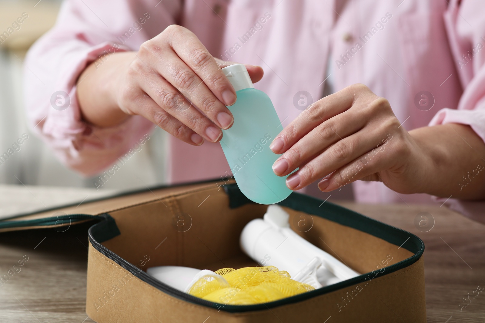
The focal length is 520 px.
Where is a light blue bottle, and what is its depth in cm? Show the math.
Location: (253, 140)
Edge pixels: (239, 64), (264, 203)
Apparent span = √((264 - 239)² + (203 - 64)²) = 141 px
Real span ≈ 12.9 cm
Distance from the camera = focal length · real span / apparent span = 520 · 12.9 / 141 = 47.6 cm
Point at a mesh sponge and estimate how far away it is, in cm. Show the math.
Location: (248, 286)
Edge pixels: (189, 289), (314, 288)
Apparent span = √((314 - 189)² + (289 - 288)²) = 125 px
Real span ≈ 10.3 cm
Distance from the camera = focal length · real span / apparent span = 520 · 10.3 / 125 = 42.8 cm
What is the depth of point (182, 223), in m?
0.57
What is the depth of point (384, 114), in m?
0.49
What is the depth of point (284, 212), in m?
0.58
